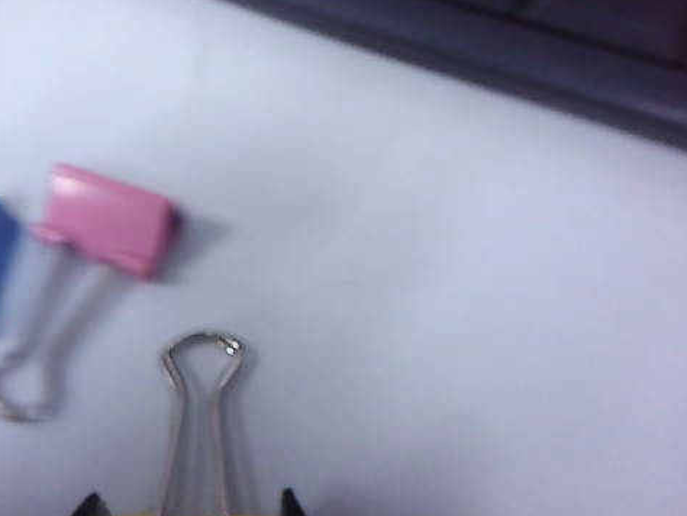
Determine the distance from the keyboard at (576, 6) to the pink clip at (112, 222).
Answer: I'd say 0.103 m.
